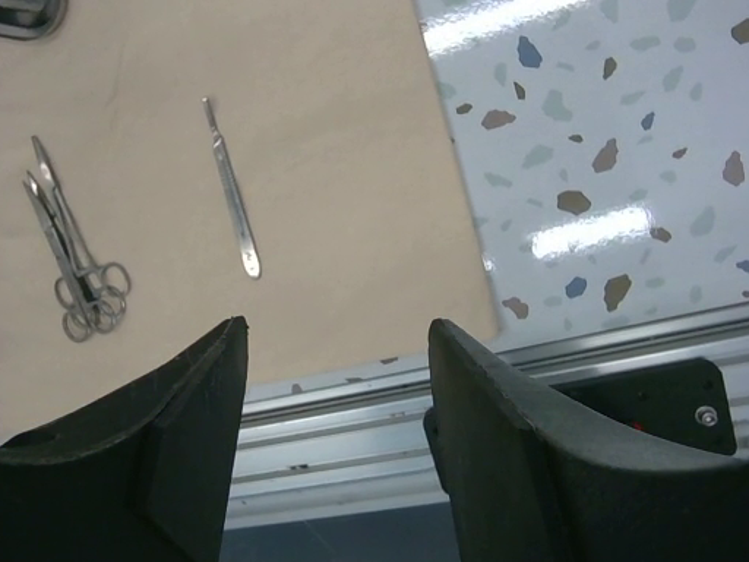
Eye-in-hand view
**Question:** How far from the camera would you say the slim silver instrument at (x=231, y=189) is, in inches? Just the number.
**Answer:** 16.6

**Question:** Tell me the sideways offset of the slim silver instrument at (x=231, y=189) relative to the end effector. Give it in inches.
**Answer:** 3.1 left

